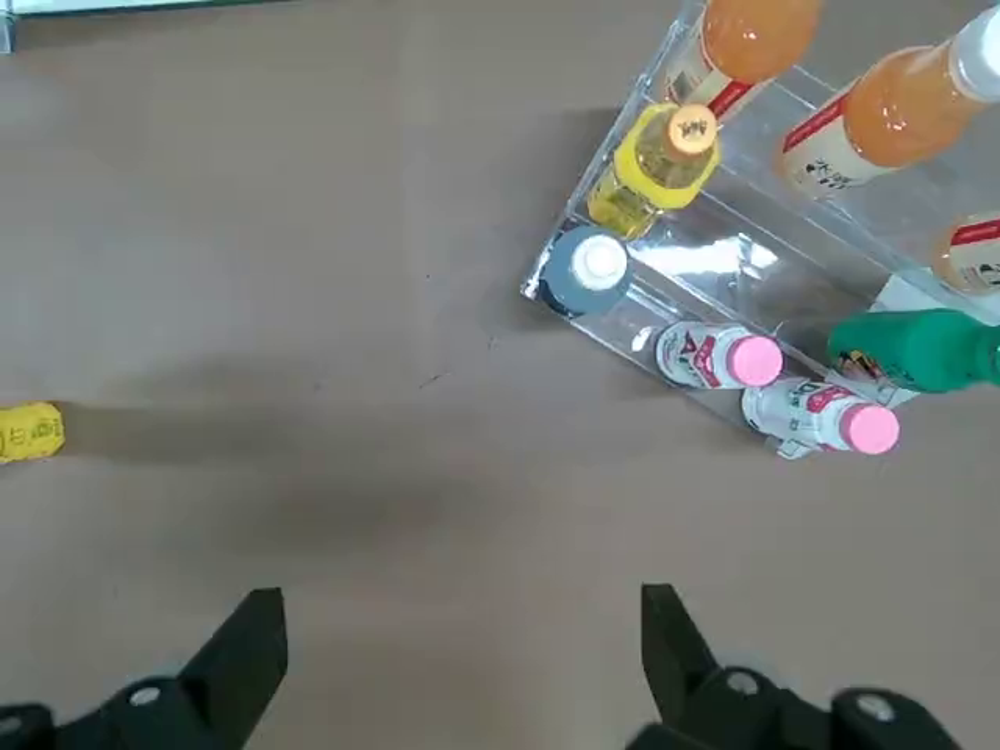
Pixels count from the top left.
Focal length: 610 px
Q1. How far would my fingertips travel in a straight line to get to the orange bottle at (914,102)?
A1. approximately 34.0 centimeters

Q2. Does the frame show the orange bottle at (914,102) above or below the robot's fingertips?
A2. above

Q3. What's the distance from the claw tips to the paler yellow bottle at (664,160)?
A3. approximately 30.0 centimeters

